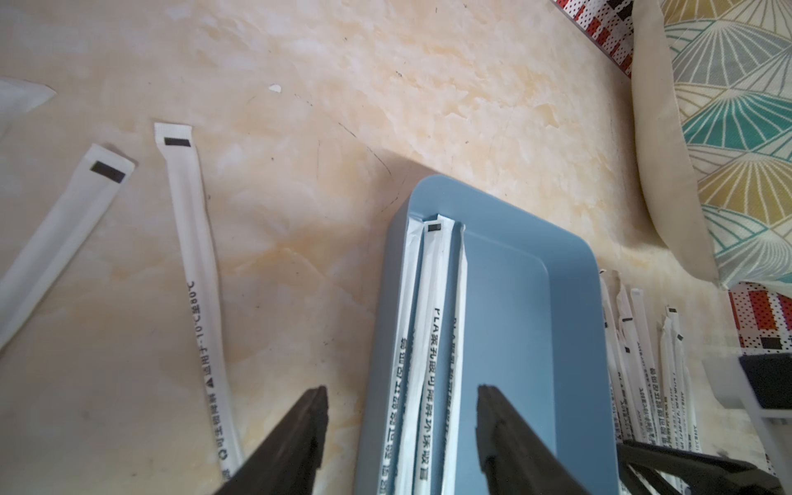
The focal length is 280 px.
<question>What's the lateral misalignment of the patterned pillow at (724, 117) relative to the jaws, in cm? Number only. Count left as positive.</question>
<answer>-35.2</answer>
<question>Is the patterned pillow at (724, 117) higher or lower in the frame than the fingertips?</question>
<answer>higher</answer>
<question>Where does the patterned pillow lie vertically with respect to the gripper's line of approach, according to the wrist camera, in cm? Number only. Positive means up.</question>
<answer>6.7</answer>
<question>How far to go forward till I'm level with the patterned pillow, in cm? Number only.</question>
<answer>26.3</answer>
